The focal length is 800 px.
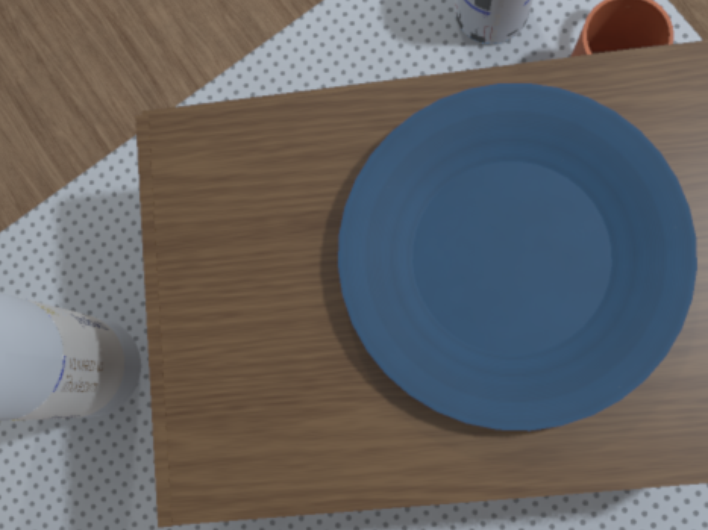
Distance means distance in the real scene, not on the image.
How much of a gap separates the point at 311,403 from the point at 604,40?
41.4cm

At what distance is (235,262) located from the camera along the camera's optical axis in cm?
52.8

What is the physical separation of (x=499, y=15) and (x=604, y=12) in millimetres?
83

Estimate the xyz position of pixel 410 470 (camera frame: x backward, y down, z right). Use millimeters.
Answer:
(-495, 129, 35)

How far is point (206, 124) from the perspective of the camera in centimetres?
54.6

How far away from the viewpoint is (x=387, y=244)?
511 mm

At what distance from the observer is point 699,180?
510 mm

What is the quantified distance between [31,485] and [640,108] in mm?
583

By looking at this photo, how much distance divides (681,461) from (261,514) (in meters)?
0.261

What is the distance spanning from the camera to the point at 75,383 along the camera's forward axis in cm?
57.8

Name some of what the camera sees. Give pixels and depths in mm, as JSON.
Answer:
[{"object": "plate", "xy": [517, 256], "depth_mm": 508}]

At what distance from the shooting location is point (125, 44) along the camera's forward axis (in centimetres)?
155.4

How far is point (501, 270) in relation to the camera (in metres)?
0.508

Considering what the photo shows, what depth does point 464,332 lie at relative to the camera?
1.650 feet

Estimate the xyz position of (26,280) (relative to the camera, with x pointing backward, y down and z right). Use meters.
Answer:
(-0.728, 0.015, -0.301)
